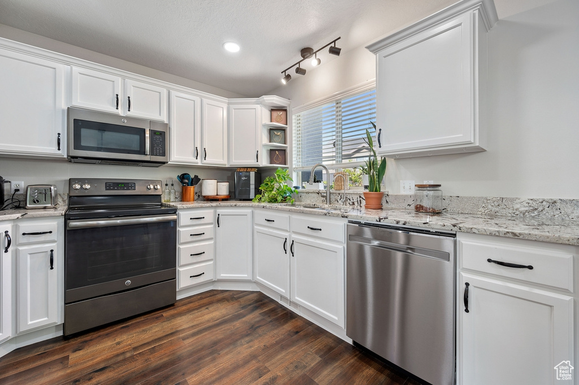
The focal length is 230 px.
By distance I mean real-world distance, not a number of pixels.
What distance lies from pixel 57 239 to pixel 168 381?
54.7 inches

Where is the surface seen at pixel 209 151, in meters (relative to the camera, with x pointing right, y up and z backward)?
(-1.03, 0.53, -3.02)

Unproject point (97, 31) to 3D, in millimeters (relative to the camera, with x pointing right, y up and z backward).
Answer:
(-1793, 1500, -2188)

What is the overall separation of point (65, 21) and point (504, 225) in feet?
11.8

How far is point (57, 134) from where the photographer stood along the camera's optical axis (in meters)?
2.06

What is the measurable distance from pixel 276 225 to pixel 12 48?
2.58 m

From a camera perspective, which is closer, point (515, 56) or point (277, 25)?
point (515, 56)

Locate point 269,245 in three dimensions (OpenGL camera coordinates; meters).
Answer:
(-0.21, -0.56, -2.45)

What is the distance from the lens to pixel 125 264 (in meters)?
2.08

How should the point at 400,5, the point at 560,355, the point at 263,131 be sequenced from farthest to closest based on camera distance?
the point at 263,131, the point at 400,5, the point at 560,355

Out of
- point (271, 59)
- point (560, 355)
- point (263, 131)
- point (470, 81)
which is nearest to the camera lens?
point (560, 355)

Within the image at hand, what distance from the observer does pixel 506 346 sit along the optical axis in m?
1.09

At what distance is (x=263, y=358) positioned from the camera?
1600 mm

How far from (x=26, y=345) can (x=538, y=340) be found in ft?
10.3

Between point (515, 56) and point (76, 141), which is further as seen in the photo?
point (76, 141)

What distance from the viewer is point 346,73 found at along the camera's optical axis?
8.52ft

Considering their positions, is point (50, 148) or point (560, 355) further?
point (50, 148)

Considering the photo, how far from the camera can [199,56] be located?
2629mm

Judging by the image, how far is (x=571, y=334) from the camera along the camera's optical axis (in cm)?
95

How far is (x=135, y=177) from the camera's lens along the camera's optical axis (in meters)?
2.74

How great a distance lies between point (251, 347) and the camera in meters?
1.71

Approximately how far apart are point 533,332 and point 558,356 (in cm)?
10

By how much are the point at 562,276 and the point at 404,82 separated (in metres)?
1.45
